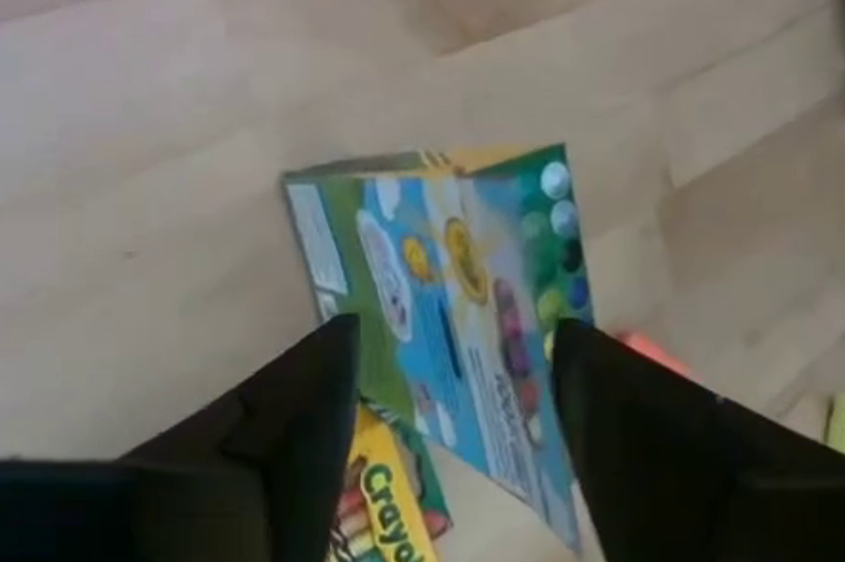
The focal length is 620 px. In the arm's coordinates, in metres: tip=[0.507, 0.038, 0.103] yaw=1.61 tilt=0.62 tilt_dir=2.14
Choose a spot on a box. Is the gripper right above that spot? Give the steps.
Box: at (439, 231)
Going straight down, the gripper lands at: (259, 282)
Error right in the image ≈ 0.008 m
Error up in the image ≈ 0.020 m
Image right, in the arm's axes = (cos(yaw), sin(yaw)) = (cos(1.61), sin(1.61)) = (-0.039, 0.999)
Image up, in the arm's axes = (-sin(yaw), cos(yaw)) = (-0.999, -0.039)
Move = error right × image right + error up × image up = 0.008 × (-0.039, 0.999) + 0.020 × (-0.999, -0.039) = (-0.020, 0.007) m
New position = tip + move = (0.507, 0.038) + (-0.020, 0.007) = (0.487, 0.045) m
Length of the move = √((-0.020)² + 0.007²) = 0.021 m
Lined up (within 0.02 m)? 0.021 ≥ 0.02, so no
